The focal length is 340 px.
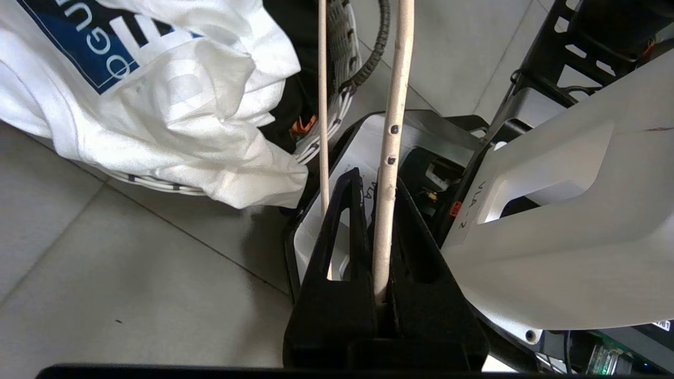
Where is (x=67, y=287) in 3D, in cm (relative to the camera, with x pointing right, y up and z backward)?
(-47.7, -16.7, -60.5)

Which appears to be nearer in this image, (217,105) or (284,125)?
(217,105)

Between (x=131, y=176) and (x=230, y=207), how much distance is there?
14.65 inches

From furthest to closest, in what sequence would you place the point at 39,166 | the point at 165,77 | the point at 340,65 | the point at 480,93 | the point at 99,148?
the point at 480,93 > the point at 39,166 > the point at 340,65 > the point at 99,148 > the point at 165,77

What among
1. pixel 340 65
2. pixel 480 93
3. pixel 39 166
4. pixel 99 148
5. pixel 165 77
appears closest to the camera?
pixel 165 77

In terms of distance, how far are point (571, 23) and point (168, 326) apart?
0.985m

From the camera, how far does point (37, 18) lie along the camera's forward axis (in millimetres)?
240

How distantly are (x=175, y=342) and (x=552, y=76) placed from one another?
0.885 metres

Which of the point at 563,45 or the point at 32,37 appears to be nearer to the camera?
the point at 32,37

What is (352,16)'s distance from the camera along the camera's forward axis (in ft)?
1.483

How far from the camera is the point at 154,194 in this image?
670 mm

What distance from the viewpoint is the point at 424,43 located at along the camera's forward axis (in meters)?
0.970

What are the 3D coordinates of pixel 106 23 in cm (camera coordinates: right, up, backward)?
(-16.1, 12.0, -24.0)

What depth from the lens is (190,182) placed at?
1.171ft

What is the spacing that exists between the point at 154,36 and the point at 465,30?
103.5 cm

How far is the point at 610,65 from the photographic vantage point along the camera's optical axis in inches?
26.11

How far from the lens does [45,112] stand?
28.8 cm

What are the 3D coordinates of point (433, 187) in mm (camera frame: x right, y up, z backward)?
(174, 10, -609)

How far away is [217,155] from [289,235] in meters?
0.220

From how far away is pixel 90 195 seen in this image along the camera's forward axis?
62.7 cm

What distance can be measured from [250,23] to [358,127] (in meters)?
0.238

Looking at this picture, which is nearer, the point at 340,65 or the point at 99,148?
the point at 99,148

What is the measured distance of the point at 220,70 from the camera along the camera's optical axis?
0.918ft
